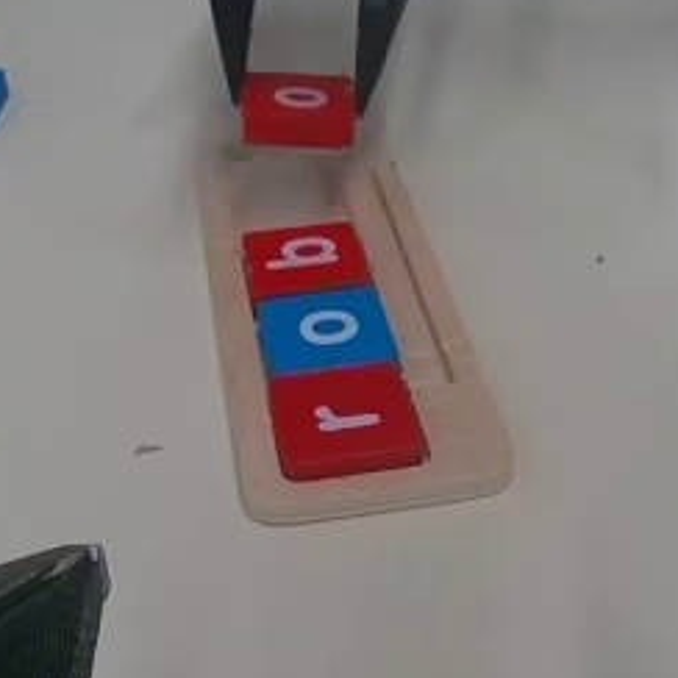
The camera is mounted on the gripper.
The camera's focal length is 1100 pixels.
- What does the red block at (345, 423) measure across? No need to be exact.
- 0.03 m.
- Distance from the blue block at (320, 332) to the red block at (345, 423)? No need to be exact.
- 0.04 m.
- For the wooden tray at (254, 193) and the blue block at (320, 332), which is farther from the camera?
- The wooden tray.
